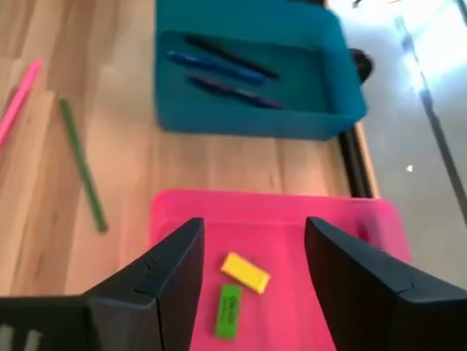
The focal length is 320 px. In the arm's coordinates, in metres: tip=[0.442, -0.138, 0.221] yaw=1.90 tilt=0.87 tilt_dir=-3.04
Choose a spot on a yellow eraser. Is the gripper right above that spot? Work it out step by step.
Yellow eraser: at (244, 271)
Going straight down, the gripper lands at: (179, 300)
Gap right in the picture ≈ 0.063 m
Gap up in the picture ≈ 0.029 m
Picture right, in the arm's axes = (cos(yaw), sin(yaw)) = (cos(1.90), sin(1.90)) = (-0.323, 0.946)
Picture up, in the arm's axes = (-sin(yaw), cos(yaw)) = (-0.946, -0.323)
Move = gap right · picture right + gap up · picture up = 0.063 · (-0.323, 0.946) + 0.029 · (-0.946, -0.323) = (-0.048, 0.050) m
Target = tip + move = (0.442, -0.138) + (-0.048, 0.050) = (0.394, -0.088) m
Length of the move = √((-0.048)² + 0.050²) = 0.069 m
Lined up (within 0.02 m)? 0.069 ≥ 0.02, so no
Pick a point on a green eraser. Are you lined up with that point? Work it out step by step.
Green eraser: at (228, 311)
Going straight down, the gripper lands at: (179, 300)
Gap right in the picture ≈ 0.047 m
Gap up in the picture ≈ -0.009 m
Picture right, in the arm's axes = (cos(yaw), sin(yaw)) = (cos(1.90), sin(1.90)) = (-0.323, 0.946)
Picture up, in the arm's axes = (-sin(yaw), cos(yaw)) = (-0.946, -0.323)
Move = gap right · picture right + gap up · picture up = 0.047 · (-0.323, 0.946) + (-0.009) · (-0.946, -0.323) = (-0.007, 0.047) m
Target = tip + move = (0.442, -0.138) + (-0.007, 0.047) = (0.435, -0.091) m
Length of the move = √((-0.007)² + 0.047²) = 0.048 m
Lined up (within 0.02 m)? 0.048 ≥ 0.02, so no
